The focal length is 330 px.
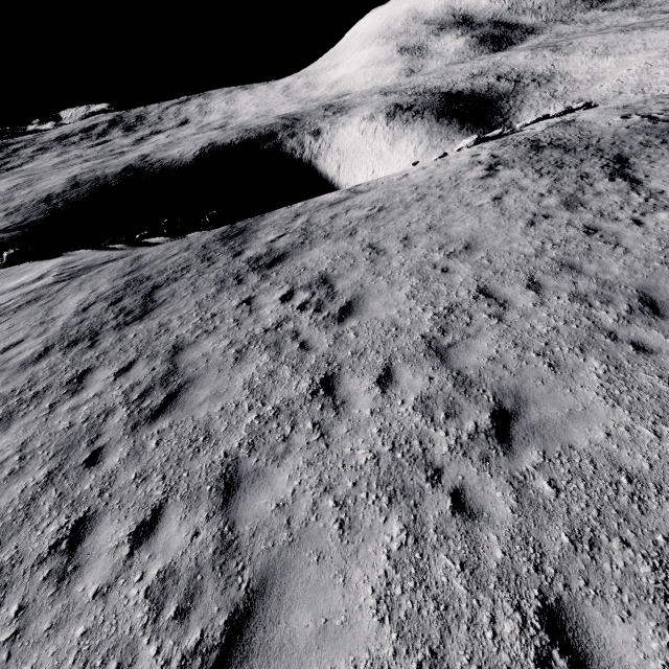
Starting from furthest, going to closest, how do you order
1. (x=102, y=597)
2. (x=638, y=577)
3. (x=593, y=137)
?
(x=593, y=137) → (x=102, y=597) → (x=638, y=577)

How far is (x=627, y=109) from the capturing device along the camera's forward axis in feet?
61.4

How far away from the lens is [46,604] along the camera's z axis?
3973 millimetres

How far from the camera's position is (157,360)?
7570mm

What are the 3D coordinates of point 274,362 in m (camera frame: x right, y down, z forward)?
(-1.22, 0.56, 6.77)

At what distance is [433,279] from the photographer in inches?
322

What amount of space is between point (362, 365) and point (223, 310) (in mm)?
4470

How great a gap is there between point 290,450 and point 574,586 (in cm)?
358

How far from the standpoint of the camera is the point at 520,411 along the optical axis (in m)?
4.88

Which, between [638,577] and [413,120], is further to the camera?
[413,120]

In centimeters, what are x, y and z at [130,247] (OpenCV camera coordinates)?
(-1078, -460, 1764)

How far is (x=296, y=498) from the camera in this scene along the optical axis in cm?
446

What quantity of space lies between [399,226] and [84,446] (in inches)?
400

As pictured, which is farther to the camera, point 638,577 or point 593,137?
point 593,137

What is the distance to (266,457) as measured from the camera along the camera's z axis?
5.04 meters

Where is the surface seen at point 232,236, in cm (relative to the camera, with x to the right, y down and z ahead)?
(-415, -398, 1362)

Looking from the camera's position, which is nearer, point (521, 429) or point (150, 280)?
point (521, 429)

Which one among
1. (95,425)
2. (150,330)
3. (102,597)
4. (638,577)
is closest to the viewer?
(638,577)

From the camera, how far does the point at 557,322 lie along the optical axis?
6.21 metres

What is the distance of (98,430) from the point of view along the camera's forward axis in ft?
20.1

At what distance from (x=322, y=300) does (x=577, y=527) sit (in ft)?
20.6

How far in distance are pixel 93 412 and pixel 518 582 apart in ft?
24.2

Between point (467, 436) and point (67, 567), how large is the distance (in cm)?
553
